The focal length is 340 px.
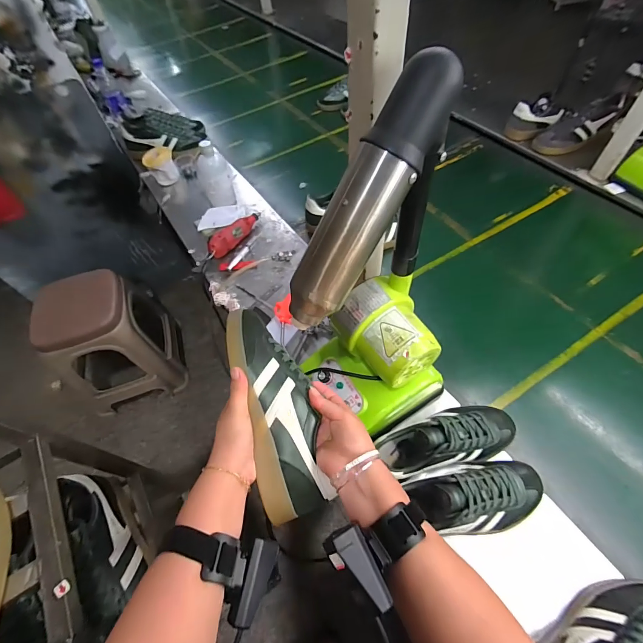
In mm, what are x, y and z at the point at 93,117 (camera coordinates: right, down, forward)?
(-750, -673, 1132)

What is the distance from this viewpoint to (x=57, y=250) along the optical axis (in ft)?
4.395

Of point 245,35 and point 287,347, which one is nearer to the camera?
point 287,347

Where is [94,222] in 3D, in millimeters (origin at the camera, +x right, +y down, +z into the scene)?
(-898, -391, 1363)

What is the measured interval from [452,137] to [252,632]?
1716 mm

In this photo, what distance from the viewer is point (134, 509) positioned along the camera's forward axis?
21.34 inches

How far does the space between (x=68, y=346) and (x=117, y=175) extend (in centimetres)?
65.8

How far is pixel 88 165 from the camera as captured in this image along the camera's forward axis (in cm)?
119.6

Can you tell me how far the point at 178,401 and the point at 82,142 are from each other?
992 mm

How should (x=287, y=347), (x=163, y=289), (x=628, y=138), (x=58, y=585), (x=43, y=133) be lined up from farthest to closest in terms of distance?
(x=163, y=289) → (x=43, y=133) → (x=628, y=138) → (x=287, y=347) → (x=58, y=585)

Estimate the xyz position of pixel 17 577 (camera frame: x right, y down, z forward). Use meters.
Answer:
(-0.288, 0.243, 0.326)

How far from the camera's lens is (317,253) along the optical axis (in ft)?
1.155

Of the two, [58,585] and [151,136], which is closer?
[58,585]

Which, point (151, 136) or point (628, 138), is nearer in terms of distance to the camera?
point (628, 138)

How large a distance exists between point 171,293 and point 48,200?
24.09 inches

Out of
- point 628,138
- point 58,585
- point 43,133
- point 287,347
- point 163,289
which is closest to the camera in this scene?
point 58,585

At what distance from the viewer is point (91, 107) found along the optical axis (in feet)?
3.652

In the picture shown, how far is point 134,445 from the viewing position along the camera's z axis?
1.377 meters

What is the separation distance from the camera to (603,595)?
1.527 ft

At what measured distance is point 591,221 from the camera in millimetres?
1061

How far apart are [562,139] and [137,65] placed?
184.1 cm

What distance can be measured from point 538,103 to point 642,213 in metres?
0.452

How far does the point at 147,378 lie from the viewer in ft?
4.308
